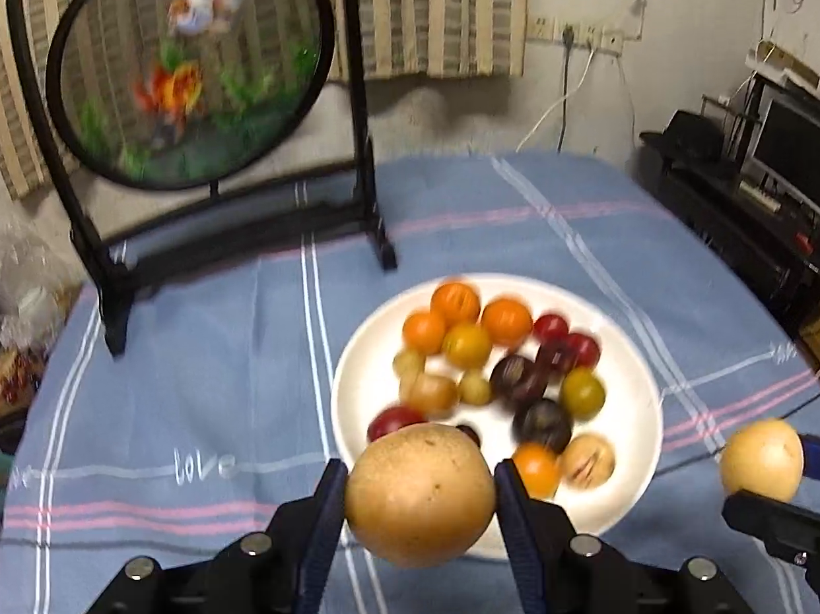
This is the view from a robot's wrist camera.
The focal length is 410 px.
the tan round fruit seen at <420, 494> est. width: 4.2cm
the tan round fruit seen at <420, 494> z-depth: 10.1cm
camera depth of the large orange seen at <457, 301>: 34.2cm
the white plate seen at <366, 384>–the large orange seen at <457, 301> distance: 10.5cm
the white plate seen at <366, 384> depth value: 31.7cm
